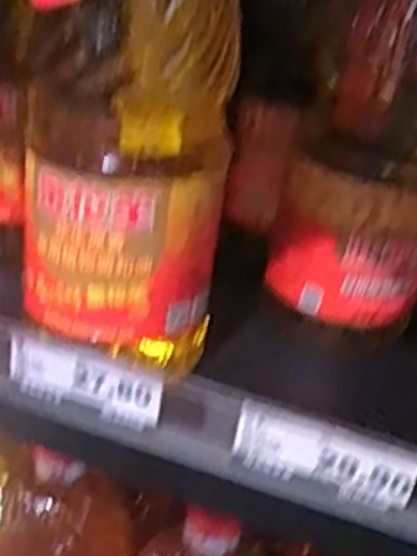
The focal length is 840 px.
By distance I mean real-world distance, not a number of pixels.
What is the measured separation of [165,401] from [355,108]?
0.716 feet

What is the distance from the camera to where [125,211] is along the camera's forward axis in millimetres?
419

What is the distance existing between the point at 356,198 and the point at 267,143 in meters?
0.125

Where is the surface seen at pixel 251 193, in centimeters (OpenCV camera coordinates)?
(3.1, -6.0, 62.8)

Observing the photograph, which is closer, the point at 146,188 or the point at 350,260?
the point at 146,188

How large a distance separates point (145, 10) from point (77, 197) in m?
0.092

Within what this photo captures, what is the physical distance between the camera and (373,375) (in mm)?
568

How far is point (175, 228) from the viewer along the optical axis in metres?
0.433

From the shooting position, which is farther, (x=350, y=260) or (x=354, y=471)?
(x=350, y=260)

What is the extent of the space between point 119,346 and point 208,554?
6.52 inches

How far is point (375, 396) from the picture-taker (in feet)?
1.881

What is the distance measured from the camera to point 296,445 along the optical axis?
42.2cm

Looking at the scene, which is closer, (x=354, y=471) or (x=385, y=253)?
(x=354, y=471)

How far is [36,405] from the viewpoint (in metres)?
0.476

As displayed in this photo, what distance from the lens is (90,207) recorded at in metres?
0.419

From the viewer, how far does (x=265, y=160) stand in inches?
23.97

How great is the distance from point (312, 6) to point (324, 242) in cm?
16.2

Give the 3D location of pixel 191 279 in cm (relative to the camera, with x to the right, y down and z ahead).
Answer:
(-1.0, 0.1, 46.2)

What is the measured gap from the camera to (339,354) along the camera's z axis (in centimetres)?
56.0

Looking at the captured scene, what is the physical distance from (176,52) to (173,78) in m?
0.012

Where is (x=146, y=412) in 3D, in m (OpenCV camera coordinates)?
(-0.034, 0.073, 0.447)
